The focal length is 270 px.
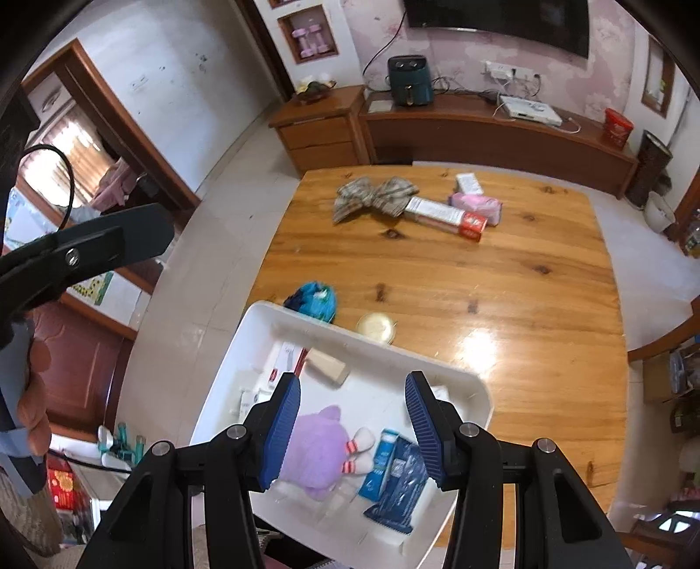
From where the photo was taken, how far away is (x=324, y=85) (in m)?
1.180

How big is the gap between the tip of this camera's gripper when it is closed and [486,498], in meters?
0.090

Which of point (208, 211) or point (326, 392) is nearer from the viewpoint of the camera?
point (326, 392)

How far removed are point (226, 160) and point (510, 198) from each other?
2521 mm

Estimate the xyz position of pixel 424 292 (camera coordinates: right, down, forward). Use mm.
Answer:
(109, -12, 385)

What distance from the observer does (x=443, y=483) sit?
0.063 meters

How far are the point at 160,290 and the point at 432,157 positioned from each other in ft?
6.748

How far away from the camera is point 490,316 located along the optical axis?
0.340 metres

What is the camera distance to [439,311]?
36.7 centimetres

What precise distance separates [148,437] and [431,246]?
5.852ft

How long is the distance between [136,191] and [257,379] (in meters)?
2.202

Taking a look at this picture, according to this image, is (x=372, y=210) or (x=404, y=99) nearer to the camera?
(x=372, y=210)

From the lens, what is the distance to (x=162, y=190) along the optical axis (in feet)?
5.657

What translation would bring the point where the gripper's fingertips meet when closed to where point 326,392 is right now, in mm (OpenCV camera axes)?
(-35, 91, 226)

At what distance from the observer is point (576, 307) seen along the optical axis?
0.298 m

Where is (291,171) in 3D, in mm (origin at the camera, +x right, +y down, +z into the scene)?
(-398, -864, 1613)

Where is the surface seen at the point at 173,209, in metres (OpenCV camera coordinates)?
(-1.560, -0.806, 1.891)

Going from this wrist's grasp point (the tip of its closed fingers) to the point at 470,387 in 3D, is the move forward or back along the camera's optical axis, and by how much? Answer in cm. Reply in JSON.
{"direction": "forward", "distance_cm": 14.2}

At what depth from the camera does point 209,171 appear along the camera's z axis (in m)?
2.010

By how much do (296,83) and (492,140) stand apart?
119.8 centimetres

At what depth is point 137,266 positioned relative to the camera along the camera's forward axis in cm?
146.3

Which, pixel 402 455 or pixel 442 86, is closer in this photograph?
pixel 402 455

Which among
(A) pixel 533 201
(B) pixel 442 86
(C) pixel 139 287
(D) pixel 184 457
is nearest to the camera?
(D) pixel 184 457

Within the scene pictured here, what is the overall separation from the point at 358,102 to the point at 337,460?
153.9 cm

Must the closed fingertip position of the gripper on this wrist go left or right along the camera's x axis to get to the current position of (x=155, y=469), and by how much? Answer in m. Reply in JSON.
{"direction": "left", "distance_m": 0.058}

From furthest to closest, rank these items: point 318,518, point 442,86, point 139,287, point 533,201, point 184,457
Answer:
point 139,287 → point 442,86 → point 533,201 → point 318,518 → point 184,457

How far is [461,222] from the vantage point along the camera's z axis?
39.1 centimetres
